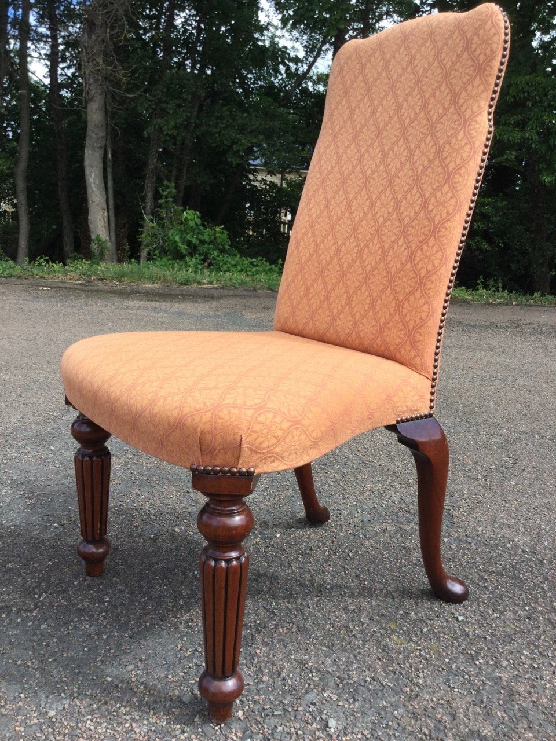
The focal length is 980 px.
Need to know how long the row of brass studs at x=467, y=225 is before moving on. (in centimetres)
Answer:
Somewhere around 64.7 centimetres.
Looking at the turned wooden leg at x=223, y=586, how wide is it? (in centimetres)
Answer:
6.0 centimetres, roughly.
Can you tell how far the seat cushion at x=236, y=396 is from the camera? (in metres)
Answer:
I'd estimate 1.300 metres.
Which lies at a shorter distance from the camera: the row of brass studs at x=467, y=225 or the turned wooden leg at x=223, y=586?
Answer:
That would be the turned wooden leg.
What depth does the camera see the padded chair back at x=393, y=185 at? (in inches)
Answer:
Roughly 64.0 inches from the viewpoint.
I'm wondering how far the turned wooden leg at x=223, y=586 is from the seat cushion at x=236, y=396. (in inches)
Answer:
Around 10.1 inches, point to point.
